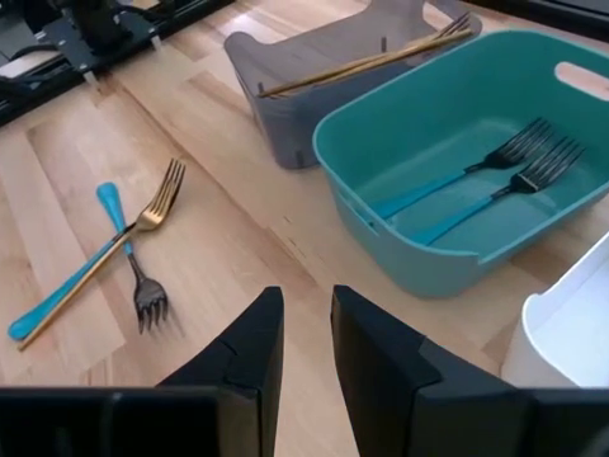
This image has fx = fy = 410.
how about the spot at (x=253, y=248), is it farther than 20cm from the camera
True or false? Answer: True.
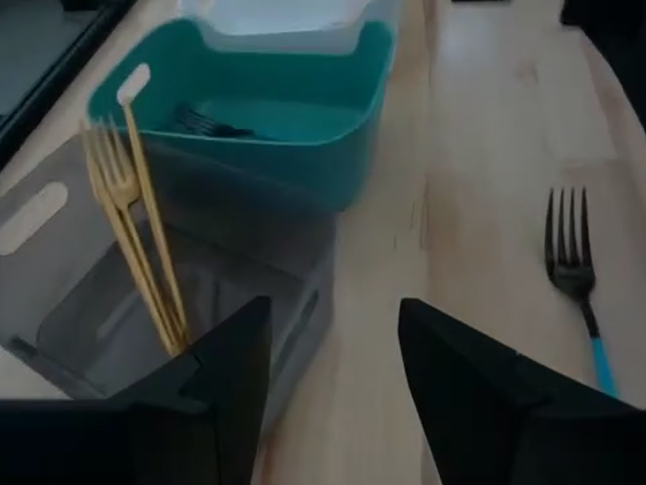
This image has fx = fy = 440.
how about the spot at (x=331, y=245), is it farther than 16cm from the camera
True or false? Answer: True.
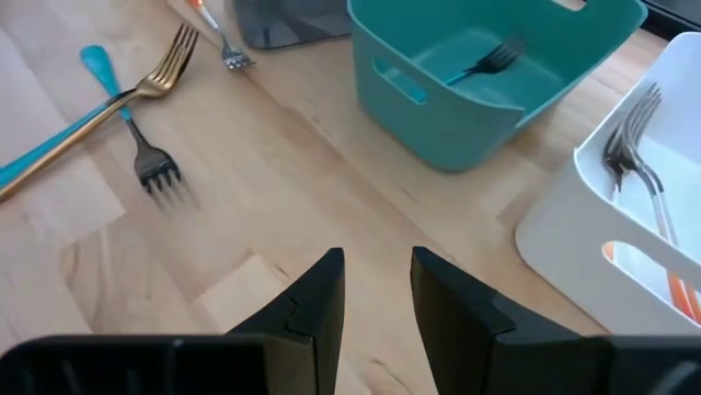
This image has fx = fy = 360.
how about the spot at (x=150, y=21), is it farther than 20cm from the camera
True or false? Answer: True.
